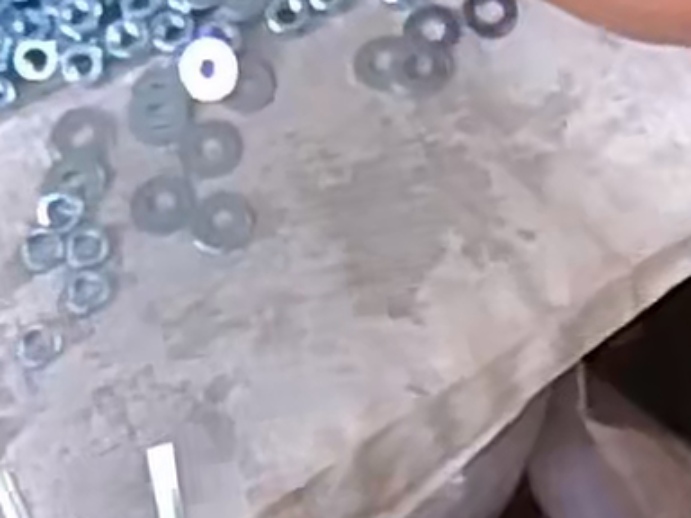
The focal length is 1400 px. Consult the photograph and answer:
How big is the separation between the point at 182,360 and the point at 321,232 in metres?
0.056

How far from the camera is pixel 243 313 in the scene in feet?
1.363

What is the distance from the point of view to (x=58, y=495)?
40.1cm

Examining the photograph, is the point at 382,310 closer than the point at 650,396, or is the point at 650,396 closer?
the point at 382,310

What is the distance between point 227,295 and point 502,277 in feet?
0.269

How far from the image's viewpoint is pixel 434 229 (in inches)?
16.54

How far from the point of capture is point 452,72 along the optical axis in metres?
0.435

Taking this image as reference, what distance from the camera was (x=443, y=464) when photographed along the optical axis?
0.420 metres

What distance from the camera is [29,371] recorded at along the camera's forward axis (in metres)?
0.413

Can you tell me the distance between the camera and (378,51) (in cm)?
43.7

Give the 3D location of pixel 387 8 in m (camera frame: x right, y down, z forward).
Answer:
(0.013, -0.079, 0.440)

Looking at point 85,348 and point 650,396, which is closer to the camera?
point 85,348

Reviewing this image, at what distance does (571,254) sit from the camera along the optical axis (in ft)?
1.362

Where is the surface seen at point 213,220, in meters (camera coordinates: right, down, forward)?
(-0.040, -0.012, 0.426)

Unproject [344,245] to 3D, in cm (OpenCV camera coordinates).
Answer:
(0.0, -0.4, 41.9)

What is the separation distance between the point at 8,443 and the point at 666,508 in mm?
253

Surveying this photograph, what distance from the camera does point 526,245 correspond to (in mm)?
418

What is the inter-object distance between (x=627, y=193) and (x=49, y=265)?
0.174m

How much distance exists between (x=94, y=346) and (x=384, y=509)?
98mm

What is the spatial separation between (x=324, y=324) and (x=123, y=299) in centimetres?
6.1
